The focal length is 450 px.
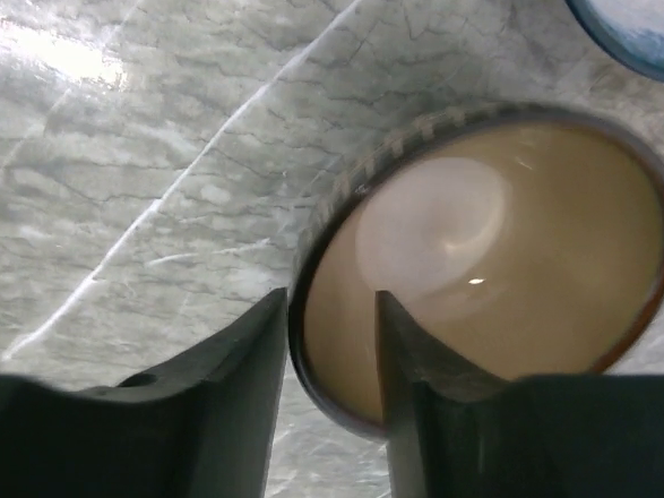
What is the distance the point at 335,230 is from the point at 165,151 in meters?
0.07

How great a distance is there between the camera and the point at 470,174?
15.9 cm

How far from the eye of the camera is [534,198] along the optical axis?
150mm

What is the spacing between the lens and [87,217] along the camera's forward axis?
15.4cm

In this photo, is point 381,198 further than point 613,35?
Yes

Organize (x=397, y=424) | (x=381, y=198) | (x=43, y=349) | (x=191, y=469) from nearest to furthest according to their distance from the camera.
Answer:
(x=191, y=469) → (x=397, y=424) → (x=381, y=198) → (x=43, y=349)

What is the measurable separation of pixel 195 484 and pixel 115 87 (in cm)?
11.4

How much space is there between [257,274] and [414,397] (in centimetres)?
12.0

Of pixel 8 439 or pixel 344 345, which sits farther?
pixel 344 345

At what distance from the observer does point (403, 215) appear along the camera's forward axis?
167 mm

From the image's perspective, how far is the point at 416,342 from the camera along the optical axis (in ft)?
0.32

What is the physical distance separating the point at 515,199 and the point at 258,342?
0.11m

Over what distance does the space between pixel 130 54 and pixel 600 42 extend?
121 millimetres

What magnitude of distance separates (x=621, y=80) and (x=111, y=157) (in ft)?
0.58

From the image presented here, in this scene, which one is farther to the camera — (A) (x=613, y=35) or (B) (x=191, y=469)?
(A) (x=613, y=35)

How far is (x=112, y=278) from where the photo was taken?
16.9 centimetres

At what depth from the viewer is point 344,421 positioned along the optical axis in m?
0.14

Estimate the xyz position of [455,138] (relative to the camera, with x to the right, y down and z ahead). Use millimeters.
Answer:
(27, -24, 97)

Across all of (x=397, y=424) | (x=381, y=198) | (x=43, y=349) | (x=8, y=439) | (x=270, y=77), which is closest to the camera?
(x=8, y=439)

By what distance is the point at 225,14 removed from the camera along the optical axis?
0.412ft

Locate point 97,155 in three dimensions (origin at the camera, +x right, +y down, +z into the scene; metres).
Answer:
(-0.074, -0.030, 0.143)

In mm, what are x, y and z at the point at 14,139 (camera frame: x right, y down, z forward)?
(-97, -33, 137)

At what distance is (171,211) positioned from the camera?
157 mm
